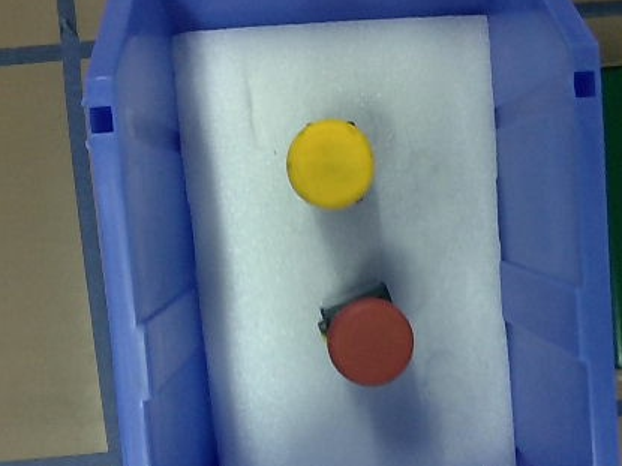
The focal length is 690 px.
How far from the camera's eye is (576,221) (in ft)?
0.923

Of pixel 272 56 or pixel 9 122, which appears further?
pixel 9 122

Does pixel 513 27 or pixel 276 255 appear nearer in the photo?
pixel 513 27

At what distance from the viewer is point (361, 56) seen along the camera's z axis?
379 mm

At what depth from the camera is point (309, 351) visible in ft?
1.254

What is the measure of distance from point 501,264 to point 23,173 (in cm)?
27.8

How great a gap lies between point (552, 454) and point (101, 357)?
10.14 inches

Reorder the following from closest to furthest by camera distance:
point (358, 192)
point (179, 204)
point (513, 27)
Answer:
point (358, 192), point (513, 27), point (179, 204)

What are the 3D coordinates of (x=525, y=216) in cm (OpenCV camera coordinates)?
(10.6, -0.8, 34.0)

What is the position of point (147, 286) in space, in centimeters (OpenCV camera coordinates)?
(-6.9, 2.3, 29.6)

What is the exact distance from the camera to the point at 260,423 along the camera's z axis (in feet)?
1.255

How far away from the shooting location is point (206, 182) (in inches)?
15.01

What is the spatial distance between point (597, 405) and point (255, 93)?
0.230 meters

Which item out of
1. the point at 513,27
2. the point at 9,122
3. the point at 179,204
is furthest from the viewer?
the point at 9,122

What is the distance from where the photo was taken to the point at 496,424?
38.5 cm

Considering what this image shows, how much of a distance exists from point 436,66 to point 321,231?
11.0 centimetres

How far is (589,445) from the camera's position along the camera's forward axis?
0.921 feet

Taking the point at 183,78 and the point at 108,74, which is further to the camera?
the point at 183,78

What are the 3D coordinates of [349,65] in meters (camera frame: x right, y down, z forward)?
(0.021, -0.091, 0.379)

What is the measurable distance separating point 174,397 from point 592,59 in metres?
0.231

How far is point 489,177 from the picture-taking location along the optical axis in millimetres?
380

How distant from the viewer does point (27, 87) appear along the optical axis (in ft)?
1.338

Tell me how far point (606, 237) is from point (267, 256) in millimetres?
178
